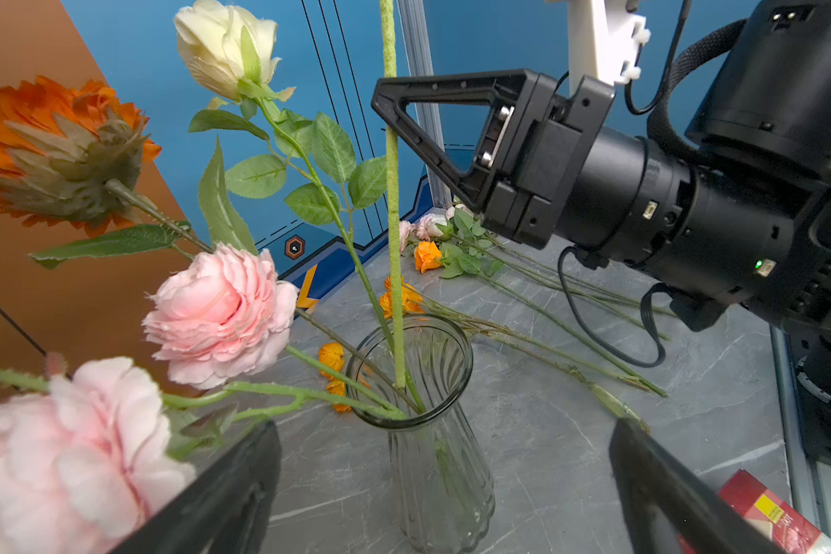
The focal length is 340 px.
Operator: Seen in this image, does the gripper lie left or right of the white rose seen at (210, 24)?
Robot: Right
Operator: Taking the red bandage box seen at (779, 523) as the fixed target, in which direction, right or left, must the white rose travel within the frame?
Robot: Right
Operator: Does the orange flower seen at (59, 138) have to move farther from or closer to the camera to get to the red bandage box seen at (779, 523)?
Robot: Farther
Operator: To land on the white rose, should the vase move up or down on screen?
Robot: Up
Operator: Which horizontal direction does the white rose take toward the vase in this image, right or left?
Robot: Right
